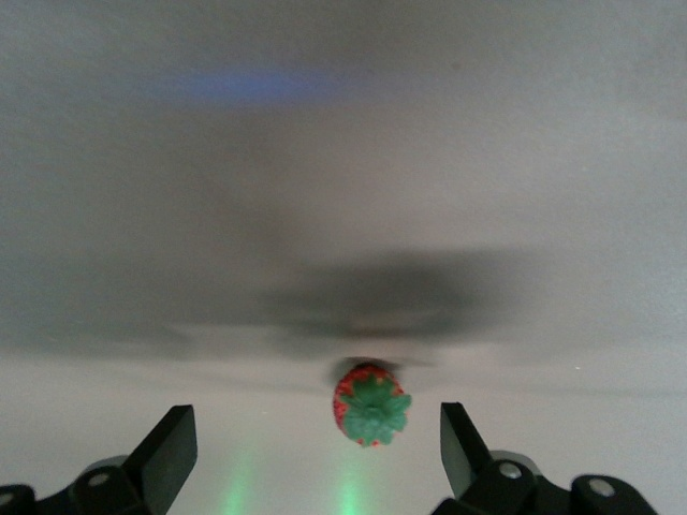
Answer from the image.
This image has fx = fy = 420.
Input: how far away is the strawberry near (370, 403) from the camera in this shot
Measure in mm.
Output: ~162 mm
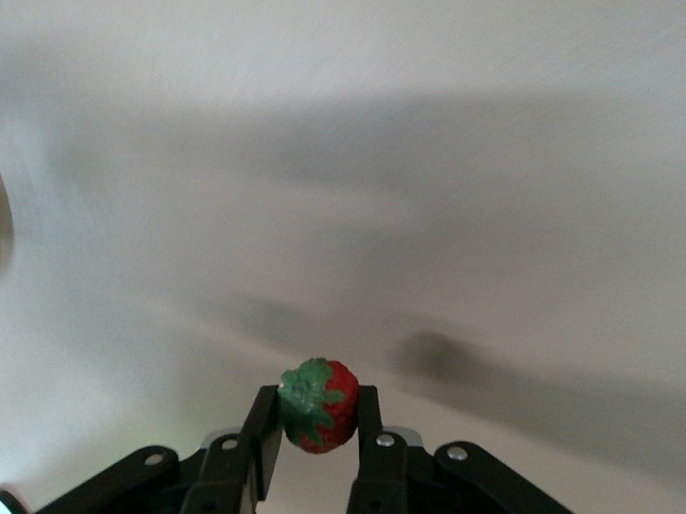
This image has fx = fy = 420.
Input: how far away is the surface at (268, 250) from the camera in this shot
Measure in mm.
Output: ~216 mm
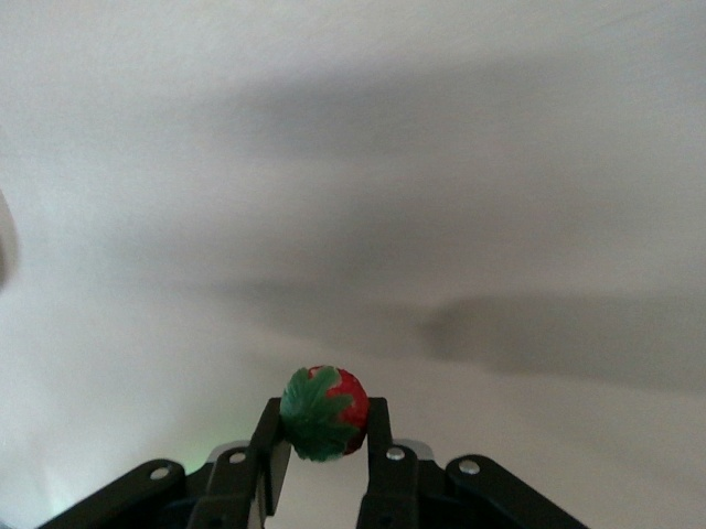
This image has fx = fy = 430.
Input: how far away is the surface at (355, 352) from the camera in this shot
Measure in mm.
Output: ~230 mm
